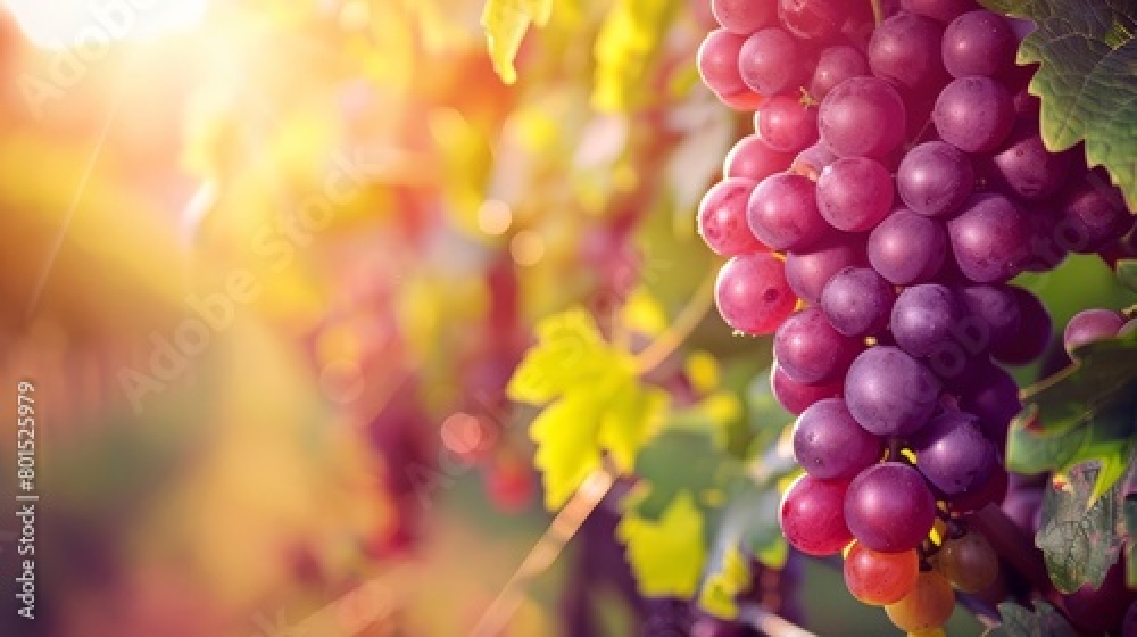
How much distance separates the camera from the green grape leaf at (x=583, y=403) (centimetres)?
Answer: 59.7cm
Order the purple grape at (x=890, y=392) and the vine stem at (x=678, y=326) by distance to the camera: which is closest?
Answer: the purple grape
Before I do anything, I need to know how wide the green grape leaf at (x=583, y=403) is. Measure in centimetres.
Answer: 4.9cm
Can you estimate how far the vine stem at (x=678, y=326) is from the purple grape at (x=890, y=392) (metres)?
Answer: 0.214m
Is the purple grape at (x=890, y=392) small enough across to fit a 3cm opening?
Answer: yes
